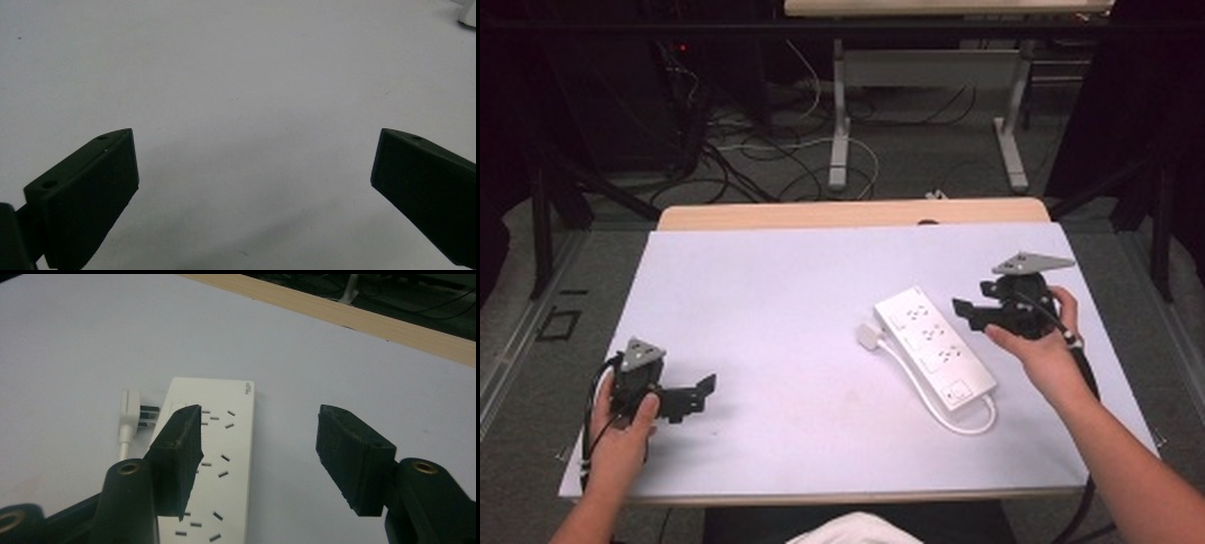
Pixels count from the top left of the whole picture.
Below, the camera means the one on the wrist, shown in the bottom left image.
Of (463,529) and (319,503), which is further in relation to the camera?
(319,503)

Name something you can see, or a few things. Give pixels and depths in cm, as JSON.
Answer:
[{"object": "strip", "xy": [224, 437], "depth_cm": 20.6}, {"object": "plug", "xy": [130, 423], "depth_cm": 21.5}]

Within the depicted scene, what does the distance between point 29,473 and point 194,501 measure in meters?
0.16

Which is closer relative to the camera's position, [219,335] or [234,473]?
[234,473]

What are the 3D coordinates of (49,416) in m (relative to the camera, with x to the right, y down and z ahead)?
(-0.197, 0.008, 0.254)

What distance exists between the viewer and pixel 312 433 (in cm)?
23.4

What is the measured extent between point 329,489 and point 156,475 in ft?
0.56

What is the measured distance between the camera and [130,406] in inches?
8.56

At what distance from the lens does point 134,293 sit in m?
0.41

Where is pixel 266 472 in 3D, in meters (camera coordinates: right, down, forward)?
(0.025, 0.056, 0.213)

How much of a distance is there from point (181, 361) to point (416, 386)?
26.9 cm

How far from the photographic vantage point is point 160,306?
378mm

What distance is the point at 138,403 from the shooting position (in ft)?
0.73

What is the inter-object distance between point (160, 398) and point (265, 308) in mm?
211

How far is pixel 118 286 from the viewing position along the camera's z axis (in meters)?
0.42

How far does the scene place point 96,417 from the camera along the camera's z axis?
25.1 centimetres

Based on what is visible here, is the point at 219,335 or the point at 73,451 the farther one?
the point at 219,335

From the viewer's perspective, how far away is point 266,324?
0.34m
